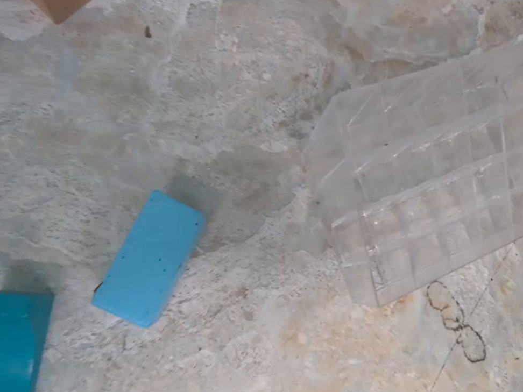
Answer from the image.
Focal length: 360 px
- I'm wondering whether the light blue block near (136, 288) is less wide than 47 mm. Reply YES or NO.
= YES
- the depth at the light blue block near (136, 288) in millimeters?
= 168
